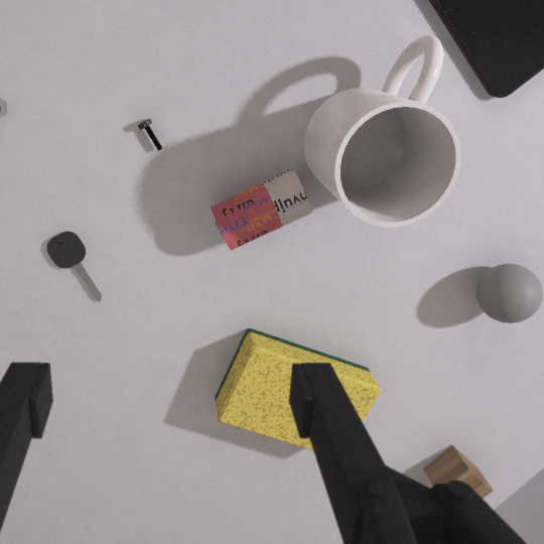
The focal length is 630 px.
Counting only the direction the gripper points, the key at [72, 257] is ahead of the jaw tips by 0.276 m.
Seen from the hand camera, aiming at the sponge at [267, 386] calls for a shift down.
To be in line with the battery at [261, 210], the fingertips should slide 0.058 m right.
The battery at [261, 210] appears at a camera distance of 0.410 m.
Relative to the jaws, the side-to-side position of the mug at [389, 146] is 0.147 m right.
